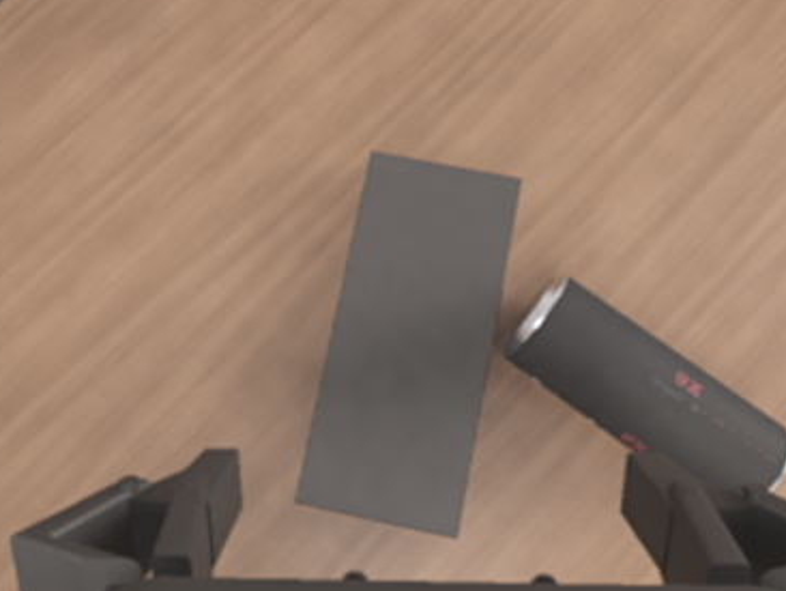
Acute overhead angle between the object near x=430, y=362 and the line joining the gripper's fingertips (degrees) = 79°
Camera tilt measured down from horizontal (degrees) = 81°
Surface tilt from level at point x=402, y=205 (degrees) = 0°
